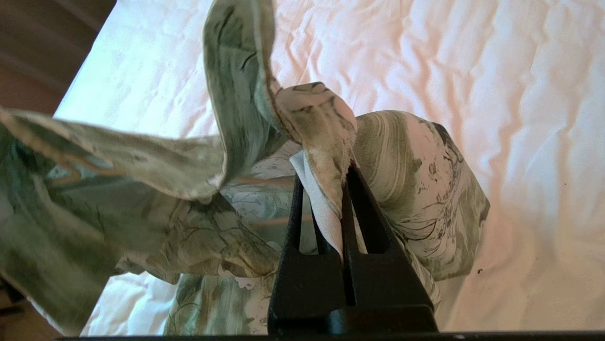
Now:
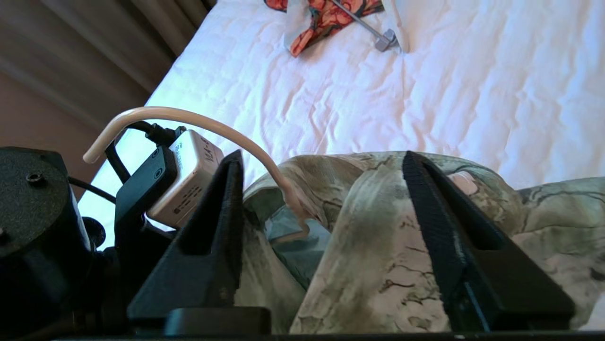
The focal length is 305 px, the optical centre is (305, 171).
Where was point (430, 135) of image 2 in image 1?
[436, 59]
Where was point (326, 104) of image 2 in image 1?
[307, 31]
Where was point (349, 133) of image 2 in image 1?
[336, 64]
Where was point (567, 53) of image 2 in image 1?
out of view
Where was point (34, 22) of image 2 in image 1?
out of view
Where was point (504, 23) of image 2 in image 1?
out of view
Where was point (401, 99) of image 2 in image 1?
[399, 18]
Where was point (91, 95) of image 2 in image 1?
[35, 47]
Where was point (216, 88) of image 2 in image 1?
[172, 21]
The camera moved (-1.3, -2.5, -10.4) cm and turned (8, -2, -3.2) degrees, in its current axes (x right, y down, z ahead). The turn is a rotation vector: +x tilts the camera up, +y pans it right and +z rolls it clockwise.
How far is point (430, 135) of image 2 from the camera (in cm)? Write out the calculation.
In image 1: (436, 59)
Lens distortion: small
Without the rotation = (436, 59) rotated by (-8, 2, 3.2) degrees = (448, 111)
Disparity in y = 111 - 135 = -24 px
Pixels from centre = 111 - 171 = -60 px
Depth = (focal length × move down - pixels from centre × move ahead) / disparity = (305 × (-2.5) - (-60) × (-10.4)) / (-24) = (-762.5 - 624) / (-24) = -1386.5 / (-24) = 57.8 cm
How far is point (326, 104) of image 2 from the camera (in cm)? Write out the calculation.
In image 1: (307, 31)
Lens distortion: small
Without the rotation = (307, 31) rotated by (-8, 2, 3.2) degrees = (324, 80)
Disparity in y = 80 - 104 = -24 px
Pixels from centre = 80 - 171 = -91 px
Depth = (focal length × move down - pixels from centre × move ahead) / disparity = (305 × (-2.5) - (-91) × (-10.4)) / (-24) = (-762.5 - 946.4) / (-24) = -1708.9 / (-24) = 71.2 cm
